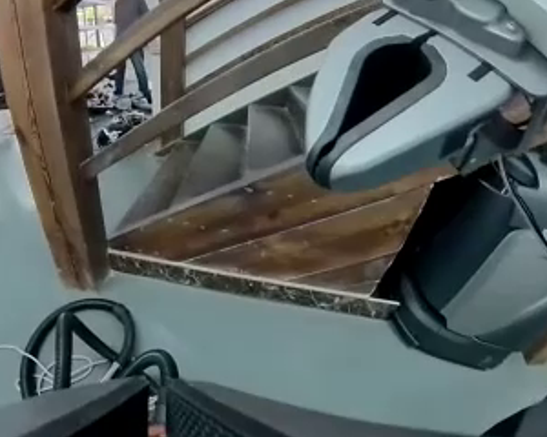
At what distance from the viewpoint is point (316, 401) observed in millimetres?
754

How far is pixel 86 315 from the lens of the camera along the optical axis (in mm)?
740

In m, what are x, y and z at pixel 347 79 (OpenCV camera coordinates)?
(0.042, -0.071, 0.147)

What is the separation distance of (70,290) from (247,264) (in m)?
0.67

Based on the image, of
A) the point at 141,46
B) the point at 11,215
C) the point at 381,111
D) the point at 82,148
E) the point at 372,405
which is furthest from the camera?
the point at 11,215

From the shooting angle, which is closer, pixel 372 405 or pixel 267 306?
pixel 372 405

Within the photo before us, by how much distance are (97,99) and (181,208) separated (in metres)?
3.35

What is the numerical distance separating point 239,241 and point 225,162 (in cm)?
36.3

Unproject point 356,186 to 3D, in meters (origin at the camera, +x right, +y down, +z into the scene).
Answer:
(0.040, -0.015, 0.141)

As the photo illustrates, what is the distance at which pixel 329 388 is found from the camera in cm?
80.1

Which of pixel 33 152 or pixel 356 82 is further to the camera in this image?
pixel 33 152

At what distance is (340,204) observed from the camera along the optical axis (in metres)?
0.84

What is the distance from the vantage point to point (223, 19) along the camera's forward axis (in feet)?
5.35

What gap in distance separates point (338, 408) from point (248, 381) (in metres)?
0.28

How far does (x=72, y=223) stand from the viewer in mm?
653

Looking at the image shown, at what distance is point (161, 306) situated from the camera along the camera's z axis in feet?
2.89

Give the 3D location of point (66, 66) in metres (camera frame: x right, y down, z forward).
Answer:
(-0.445, -0.386, 0.487)

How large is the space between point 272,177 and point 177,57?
142.5 cm

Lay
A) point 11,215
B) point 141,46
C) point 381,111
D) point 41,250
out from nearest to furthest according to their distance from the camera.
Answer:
point 381,111
point 141,46
point 41,250
point 11,215

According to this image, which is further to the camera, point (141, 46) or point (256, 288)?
point (256, 288)

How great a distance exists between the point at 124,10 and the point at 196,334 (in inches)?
150.01

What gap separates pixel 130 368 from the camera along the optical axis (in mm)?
563

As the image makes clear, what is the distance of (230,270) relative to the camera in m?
0.97
